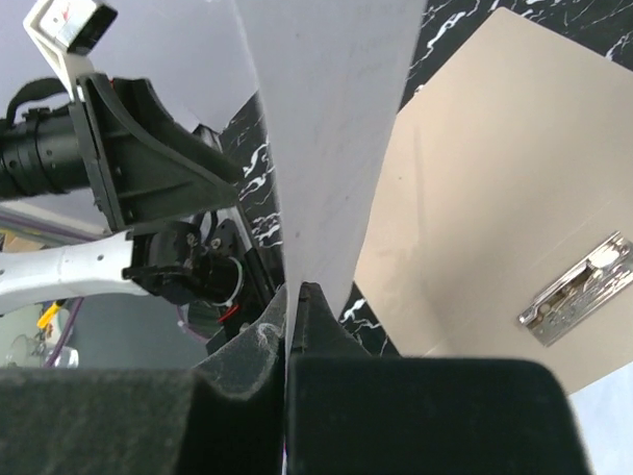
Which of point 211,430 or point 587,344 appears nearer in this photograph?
point 211,430

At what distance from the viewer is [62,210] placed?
30.65 inches

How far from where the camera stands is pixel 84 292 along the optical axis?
0.511 meters

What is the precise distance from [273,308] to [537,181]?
0.348 m

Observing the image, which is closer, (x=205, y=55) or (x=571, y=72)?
(x=571, y=72)

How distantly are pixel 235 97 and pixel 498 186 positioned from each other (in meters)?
0.496

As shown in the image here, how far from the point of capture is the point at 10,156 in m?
0.312

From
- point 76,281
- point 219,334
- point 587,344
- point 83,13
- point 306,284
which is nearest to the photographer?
point 306,284

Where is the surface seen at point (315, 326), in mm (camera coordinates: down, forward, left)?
(20, 100, 0)

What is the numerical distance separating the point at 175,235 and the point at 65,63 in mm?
239

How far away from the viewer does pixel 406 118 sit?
505 mm

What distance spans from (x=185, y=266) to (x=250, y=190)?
0.614 ft

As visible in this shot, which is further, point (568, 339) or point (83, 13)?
point (568, 339)

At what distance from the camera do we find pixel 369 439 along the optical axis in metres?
0.030

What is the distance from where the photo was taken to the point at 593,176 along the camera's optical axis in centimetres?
36.1

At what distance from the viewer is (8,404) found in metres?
0.031

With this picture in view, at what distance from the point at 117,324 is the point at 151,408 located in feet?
2.694

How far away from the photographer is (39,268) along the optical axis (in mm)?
503

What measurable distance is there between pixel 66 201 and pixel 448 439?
0.863m

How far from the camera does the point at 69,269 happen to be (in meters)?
0.497

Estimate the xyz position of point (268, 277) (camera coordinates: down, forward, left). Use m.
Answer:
(0.050, 0.569, 0.060)

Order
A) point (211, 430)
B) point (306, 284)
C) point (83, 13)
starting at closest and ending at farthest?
point (211, 430) → point (306, 284) → point (83, 13)

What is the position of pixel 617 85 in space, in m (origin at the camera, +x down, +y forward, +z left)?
(-0.127, 0.370, -0.252)
